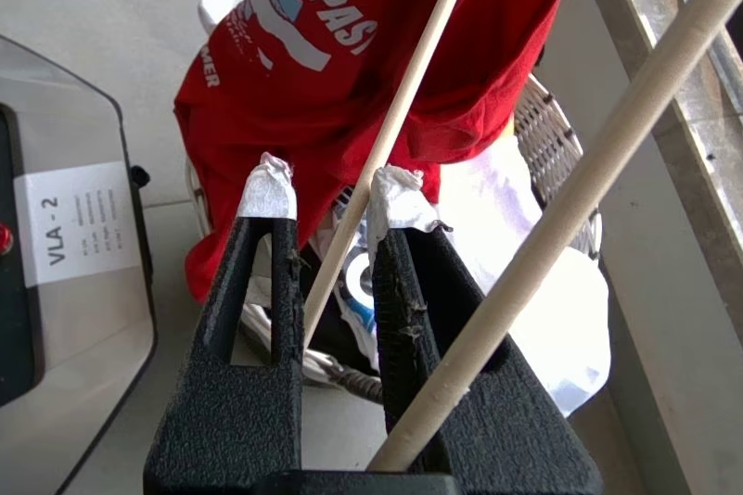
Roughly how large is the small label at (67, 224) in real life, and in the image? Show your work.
True span: about 9.9 cm
Opposite edges: (19, 232), (132, 214)
Apparent span = sqrt((132 - 19)^2 + (232 - 214)^2) = 114 px
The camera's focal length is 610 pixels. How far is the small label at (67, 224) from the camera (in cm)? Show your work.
Depth = focal length * true span / apparent span = 610 * 9.9 / 114 = 53.0 cm
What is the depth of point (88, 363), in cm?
50.5
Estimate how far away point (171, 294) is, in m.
0.785
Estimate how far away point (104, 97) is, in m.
0.585
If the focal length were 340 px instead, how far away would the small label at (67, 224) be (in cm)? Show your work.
Depth = focal length * true span / apparent span = 340 * 9.9 / 114 = 29.5 cm
